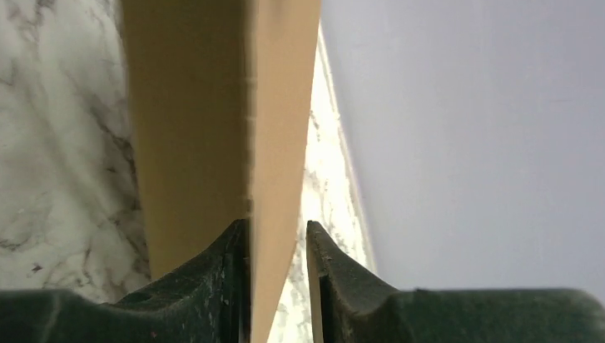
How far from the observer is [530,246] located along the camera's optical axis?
0.61 m

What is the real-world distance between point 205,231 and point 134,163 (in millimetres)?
146

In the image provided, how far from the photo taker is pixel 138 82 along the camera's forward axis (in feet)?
0.50

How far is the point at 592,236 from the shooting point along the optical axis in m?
0.56

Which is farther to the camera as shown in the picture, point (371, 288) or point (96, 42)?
point (96, 42)

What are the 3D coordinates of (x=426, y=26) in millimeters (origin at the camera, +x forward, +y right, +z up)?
(548, 185, 217)

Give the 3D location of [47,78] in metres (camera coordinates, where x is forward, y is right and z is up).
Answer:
(0.238, -0.173, 0.063)

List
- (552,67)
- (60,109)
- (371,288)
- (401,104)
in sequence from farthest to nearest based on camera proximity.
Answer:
(401,104) → (552,67) → (60,109) → (371,288)

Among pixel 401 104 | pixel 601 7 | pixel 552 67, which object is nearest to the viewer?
pixel 601 7

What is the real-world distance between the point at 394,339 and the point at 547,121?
1.989 feet

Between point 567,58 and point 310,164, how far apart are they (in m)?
0.37

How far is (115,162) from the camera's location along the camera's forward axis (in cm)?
27.7

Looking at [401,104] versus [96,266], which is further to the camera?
[401,104]

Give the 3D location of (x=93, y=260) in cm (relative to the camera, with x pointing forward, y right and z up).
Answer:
(25.7, -15.3, -6.5)

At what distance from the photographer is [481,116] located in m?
0.56

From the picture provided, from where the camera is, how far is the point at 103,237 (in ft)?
0.87

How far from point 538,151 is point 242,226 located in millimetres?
561

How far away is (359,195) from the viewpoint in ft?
2.35

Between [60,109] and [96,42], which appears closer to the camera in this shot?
[60,109]

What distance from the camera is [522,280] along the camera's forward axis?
0.64 m

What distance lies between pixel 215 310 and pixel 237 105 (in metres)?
0.10

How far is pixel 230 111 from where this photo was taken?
0.499 ft

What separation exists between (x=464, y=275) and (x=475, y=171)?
8.69 inches
